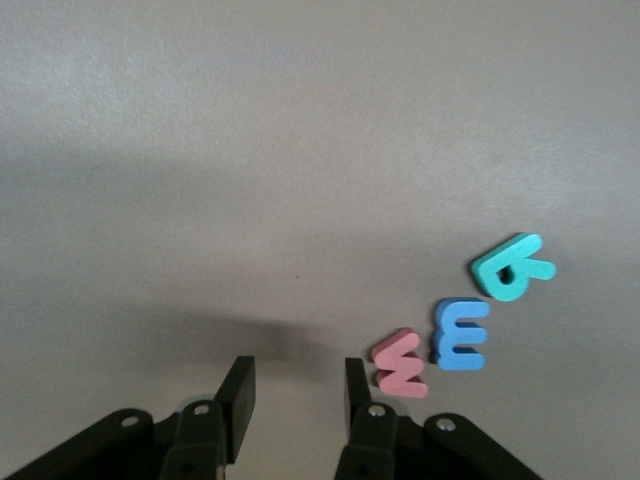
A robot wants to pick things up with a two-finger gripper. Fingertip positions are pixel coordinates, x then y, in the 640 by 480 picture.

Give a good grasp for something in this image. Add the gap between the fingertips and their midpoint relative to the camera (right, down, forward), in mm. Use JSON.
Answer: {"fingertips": [[366, 422], [425, 289]], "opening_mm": 78, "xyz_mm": [37, 58, 199]}

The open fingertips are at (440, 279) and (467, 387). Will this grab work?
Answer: Yes

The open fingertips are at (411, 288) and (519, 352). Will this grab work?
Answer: Yes

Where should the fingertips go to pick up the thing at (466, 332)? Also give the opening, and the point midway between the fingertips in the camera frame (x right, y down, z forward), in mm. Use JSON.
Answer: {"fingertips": [[452, 379], [528, 220]], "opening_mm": 90, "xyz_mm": [85, 30, 197]}

